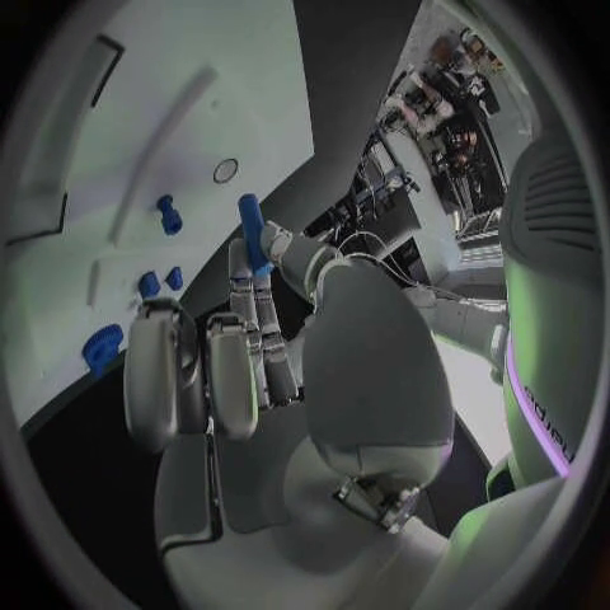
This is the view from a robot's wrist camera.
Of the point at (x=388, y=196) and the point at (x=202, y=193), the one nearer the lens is the point at (x=202, y=193).
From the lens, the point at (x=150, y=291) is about 13.0 centimetres away.
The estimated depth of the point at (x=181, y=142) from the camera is 6.7 centimetres.
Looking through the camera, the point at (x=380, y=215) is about 139.7 centimetres away.
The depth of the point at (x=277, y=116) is 10.4 centimetres.
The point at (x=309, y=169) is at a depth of 23.1 centimetres.
